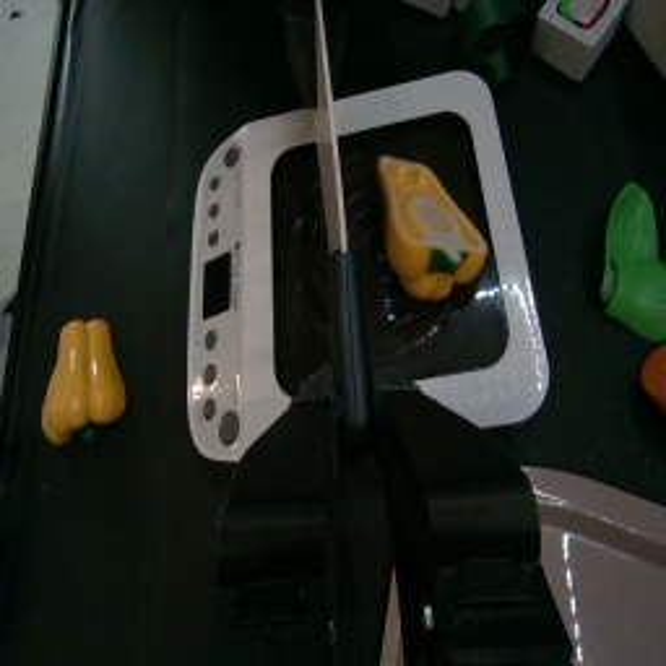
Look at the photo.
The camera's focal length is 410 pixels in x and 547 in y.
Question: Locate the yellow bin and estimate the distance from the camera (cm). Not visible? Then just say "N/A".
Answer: N/A

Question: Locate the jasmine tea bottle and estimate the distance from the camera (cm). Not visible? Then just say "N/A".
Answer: N/A

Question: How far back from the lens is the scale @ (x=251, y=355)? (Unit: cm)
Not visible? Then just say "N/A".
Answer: 20.9 centimetres.

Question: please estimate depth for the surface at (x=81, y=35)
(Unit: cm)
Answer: 34.8 centimetres.

